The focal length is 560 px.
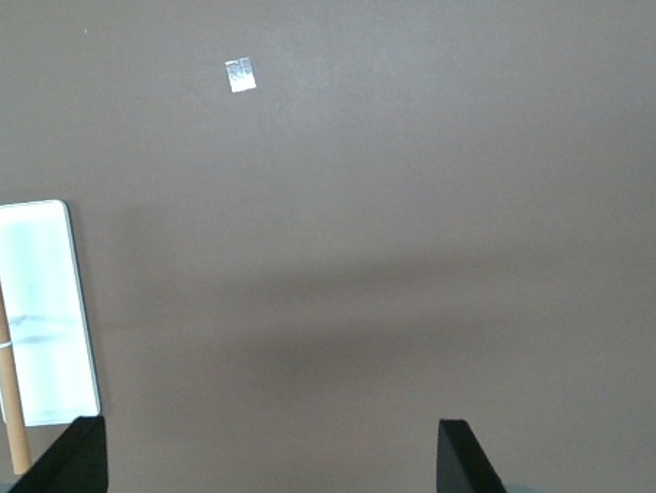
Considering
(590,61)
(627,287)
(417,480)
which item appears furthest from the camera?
(417,480)

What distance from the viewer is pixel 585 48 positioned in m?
0.535

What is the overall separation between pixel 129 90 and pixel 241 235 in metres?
0.184

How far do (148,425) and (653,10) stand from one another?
0.660 meters

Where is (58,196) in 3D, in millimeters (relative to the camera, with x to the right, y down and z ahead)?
(-280, -52, 569)

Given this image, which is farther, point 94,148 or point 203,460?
point 203,460

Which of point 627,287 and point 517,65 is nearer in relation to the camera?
point 517,65

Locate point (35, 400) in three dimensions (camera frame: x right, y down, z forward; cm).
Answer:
(-31.7, 16.7, 60.3)

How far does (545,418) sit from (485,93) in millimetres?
340

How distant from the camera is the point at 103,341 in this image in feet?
1.951

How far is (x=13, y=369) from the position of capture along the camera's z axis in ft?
1.592

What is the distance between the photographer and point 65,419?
0.605 meters

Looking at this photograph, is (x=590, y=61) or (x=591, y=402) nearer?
(x=590, y=61)

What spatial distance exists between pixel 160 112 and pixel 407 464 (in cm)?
45.0

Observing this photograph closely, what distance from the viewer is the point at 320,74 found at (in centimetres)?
54.3

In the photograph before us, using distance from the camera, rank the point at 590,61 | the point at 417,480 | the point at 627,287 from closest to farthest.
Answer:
the point at 590,61 < the point at 627,287 < the point at 417,480

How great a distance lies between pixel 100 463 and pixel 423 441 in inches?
20.07

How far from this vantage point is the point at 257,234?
1.876ft

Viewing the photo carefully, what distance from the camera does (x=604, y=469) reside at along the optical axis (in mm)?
608

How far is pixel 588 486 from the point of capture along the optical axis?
61.2 cm

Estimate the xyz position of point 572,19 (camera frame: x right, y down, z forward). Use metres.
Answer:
(0.234, -0.217, 0.531)

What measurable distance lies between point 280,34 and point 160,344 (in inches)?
13.47

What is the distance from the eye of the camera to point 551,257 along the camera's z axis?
571 mm
